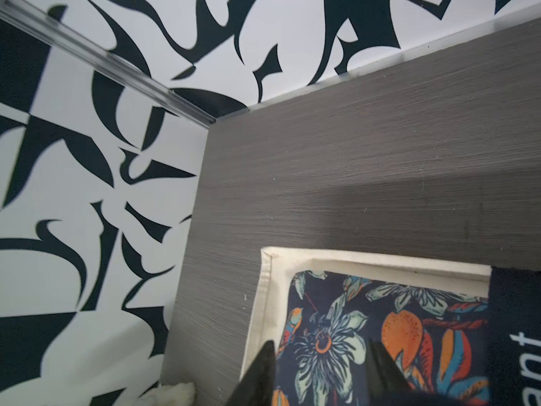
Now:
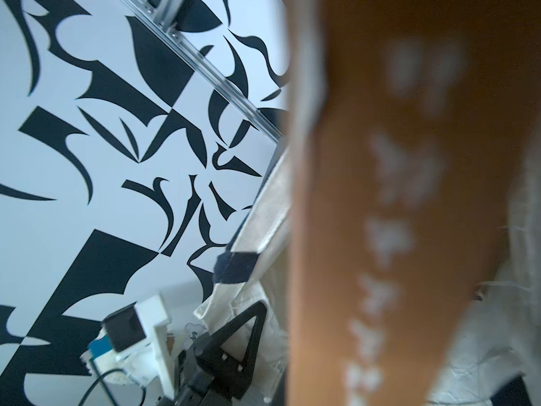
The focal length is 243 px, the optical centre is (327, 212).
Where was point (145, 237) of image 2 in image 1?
[51, 301]
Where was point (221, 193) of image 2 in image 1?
[145, 212]
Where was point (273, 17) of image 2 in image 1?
out of view
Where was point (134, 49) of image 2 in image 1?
out of view
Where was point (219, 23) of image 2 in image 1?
out of view
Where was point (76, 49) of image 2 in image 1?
out of view
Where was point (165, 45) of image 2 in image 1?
out of view
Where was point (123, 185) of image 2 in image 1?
out of view
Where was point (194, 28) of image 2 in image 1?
out of view
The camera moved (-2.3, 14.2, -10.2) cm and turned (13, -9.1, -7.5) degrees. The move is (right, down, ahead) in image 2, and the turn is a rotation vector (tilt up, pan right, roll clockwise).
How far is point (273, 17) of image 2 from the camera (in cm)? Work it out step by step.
Match in image 1: out of view, so can't triangulate
Depth: about 53.1 cm
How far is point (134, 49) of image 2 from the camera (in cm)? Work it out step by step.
Match in image 1: out of view, so can't triangulate
Depth: about 58.1 cm
